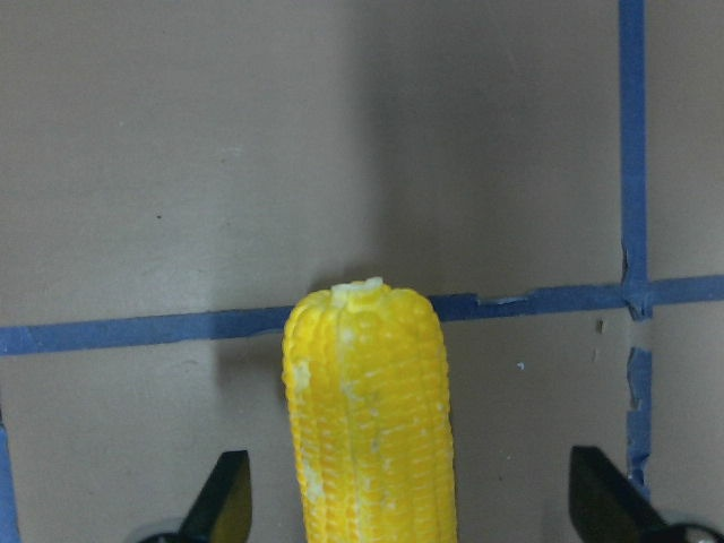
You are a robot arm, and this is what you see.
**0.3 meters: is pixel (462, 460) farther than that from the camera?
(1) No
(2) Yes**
1

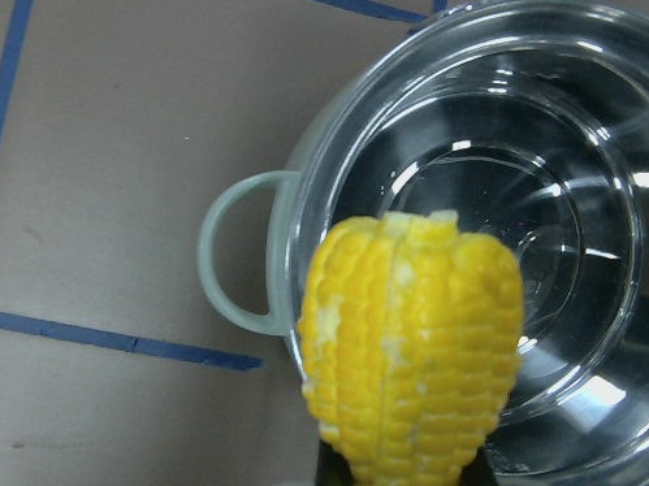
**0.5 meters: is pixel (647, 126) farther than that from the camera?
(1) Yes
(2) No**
2

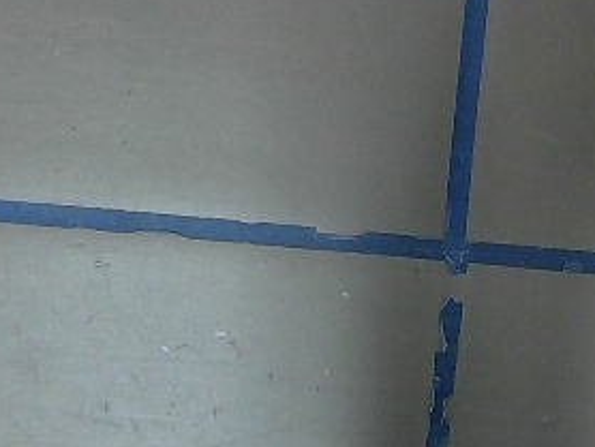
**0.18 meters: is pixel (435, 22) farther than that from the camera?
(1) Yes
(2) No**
1

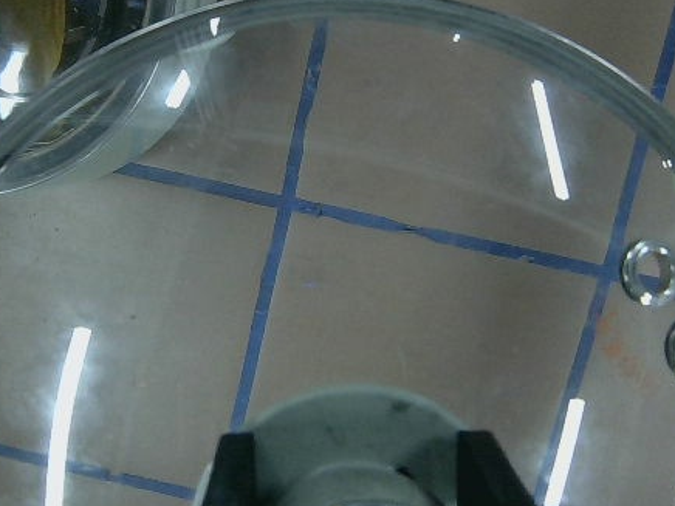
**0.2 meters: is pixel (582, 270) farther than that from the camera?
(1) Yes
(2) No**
1

